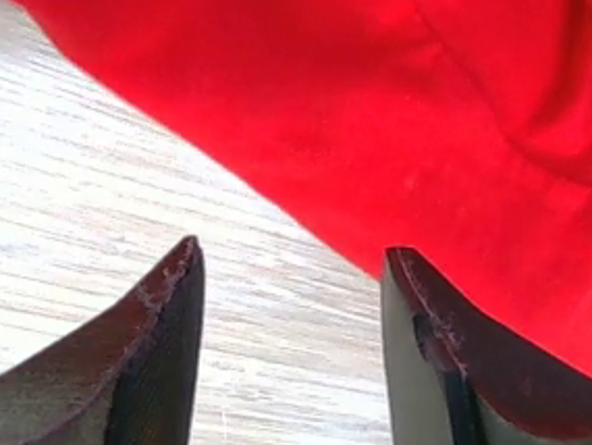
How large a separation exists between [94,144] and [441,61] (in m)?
0.088

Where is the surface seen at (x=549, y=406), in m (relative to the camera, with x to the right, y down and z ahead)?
(0.024, 0.017, 0.077)

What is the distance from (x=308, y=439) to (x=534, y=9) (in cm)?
16.0

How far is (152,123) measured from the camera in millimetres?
199

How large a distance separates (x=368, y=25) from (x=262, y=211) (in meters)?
0.059

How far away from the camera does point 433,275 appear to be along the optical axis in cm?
12.9

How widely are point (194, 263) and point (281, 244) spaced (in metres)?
0.091

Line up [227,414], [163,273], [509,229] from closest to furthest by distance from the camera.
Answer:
1. [163,273]
2. [509,229]
3. [227,414]

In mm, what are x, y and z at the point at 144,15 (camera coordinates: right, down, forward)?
(-33, -45, 175)

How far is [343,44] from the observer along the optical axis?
7.53 inches

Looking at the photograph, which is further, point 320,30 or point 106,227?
point 106,227

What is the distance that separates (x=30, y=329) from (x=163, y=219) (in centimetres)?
4.9

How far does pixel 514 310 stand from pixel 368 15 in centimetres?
10.6

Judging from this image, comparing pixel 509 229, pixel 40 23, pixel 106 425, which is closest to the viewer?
pixel 106 425

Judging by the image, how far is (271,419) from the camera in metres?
0.271

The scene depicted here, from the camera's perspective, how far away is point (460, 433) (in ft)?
0.257

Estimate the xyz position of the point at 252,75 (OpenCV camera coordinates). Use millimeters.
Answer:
(-10, -34, 188)

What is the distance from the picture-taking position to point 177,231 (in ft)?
0.718

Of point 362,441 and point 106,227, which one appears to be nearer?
point 106,227

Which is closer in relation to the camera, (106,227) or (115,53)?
(115,53)

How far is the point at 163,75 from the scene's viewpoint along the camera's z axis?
0.185m

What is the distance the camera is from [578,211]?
237mm

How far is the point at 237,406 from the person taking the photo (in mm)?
263
